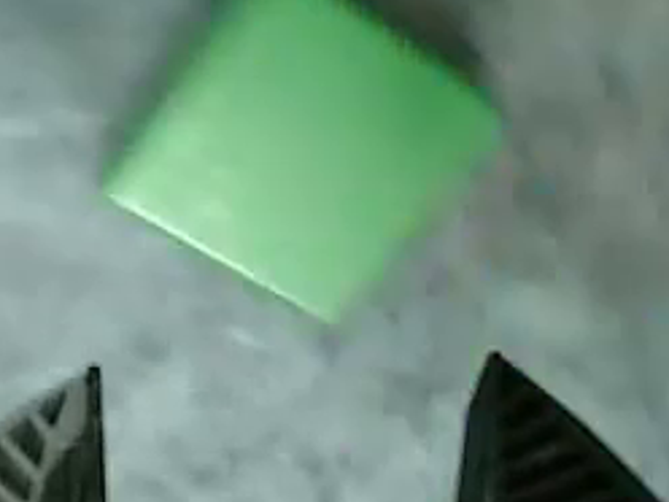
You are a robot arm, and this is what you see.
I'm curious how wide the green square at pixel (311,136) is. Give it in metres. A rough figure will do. 0.04 meters
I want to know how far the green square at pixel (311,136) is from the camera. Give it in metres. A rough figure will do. 0.16 meters
